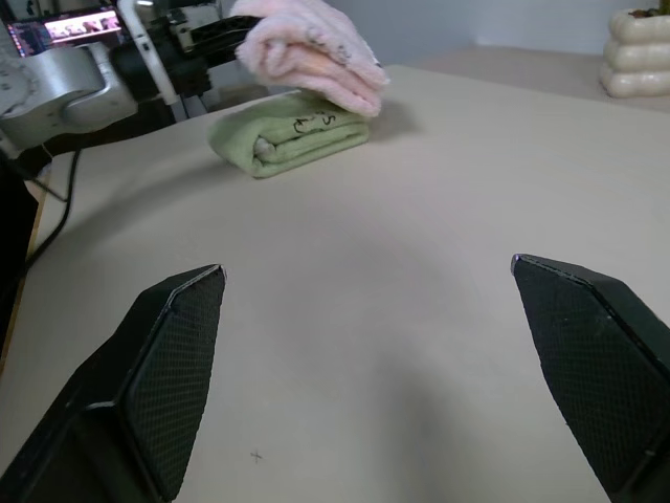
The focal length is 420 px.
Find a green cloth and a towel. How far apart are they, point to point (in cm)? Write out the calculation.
Green cloth: pixel (283, 133), depth ≈ 41.6 cm
Towel: pixel (306, 46), depth ≈ 37.2 cm
Offset across the image ≈ 7.1 cm
Depth offset = 41.6 − 37.2 = 4.4 cm
Total distance = √(offset across the image² + depth offset²) = √(7.1² + 4.4²) = 8.4 cm
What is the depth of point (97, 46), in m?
0.345
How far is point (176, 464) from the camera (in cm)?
6.8
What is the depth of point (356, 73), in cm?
40.0
